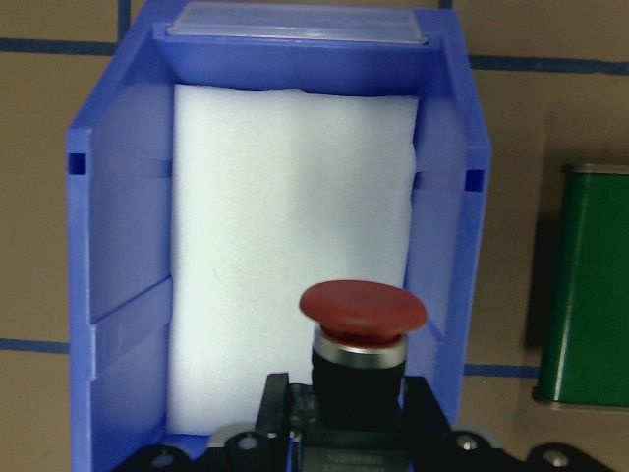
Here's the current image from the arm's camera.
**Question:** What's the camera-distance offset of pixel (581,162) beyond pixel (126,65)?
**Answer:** around 91 millimetres

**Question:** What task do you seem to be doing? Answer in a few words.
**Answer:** Moving a push-button into or out of a bin

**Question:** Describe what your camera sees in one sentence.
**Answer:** A gripper holds a red mushroom-capped push-button over a blue plastic bin lined with white foam, with a green container to the right on a brown surface marked with dark blue lines.

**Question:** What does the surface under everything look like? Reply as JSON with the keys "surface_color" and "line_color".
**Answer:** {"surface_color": "brown", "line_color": "dark blue"}

